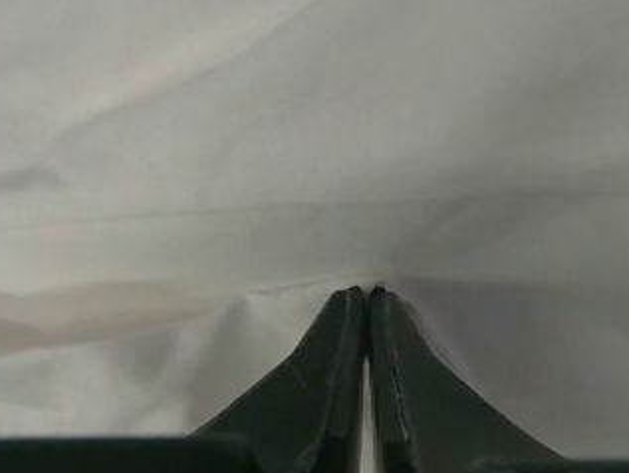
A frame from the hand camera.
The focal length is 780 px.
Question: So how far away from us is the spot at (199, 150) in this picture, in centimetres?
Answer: Depth: 14.3 cm.

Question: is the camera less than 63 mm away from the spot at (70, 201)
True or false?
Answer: False

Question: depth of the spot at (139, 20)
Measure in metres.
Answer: It's roughly 0.155 m from the lens.

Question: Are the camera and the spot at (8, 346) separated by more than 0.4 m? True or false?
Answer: False

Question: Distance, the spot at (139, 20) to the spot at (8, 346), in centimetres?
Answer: About 7.2 cm apart.

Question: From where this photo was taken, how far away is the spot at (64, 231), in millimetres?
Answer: 158 mm.

